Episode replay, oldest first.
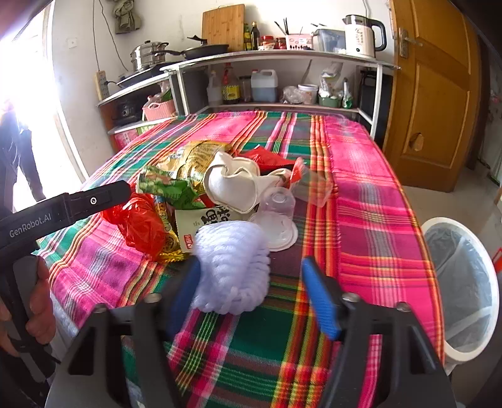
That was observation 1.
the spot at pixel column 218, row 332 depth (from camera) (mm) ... 112
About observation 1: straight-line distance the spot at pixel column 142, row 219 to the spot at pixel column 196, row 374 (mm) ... 119
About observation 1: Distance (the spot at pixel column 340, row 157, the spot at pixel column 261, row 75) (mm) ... 995
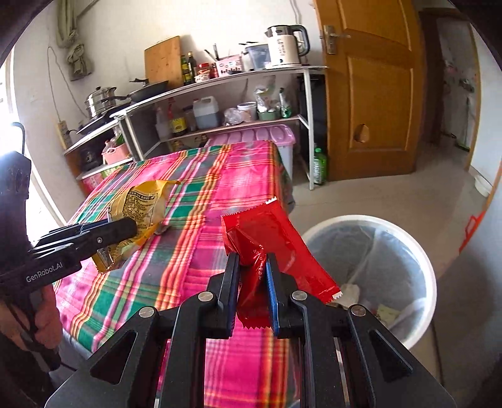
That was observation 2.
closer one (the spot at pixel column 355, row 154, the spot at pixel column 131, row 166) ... spot at pixel column 131, row 166
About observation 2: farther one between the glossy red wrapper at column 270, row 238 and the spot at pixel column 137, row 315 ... glossy red wrapper at column 270, row 238
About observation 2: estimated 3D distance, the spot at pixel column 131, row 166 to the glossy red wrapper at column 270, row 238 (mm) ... 634
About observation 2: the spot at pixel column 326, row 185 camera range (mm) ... 1160
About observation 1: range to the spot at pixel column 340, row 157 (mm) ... 267
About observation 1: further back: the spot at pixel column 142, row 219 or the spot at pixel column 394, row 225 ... spot at pixel column 394, row 225
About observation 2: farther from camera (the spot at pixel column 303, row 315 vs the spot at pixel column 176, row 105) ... spot at pixel column 176, row 105
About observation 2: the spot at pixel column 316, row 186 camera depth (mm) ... 1165
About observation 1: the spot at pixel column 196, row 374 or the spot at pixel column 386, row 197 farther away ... spot at pixel column 386, row 197
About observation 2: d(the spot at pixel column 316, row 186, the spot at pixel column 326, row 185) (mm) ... 67
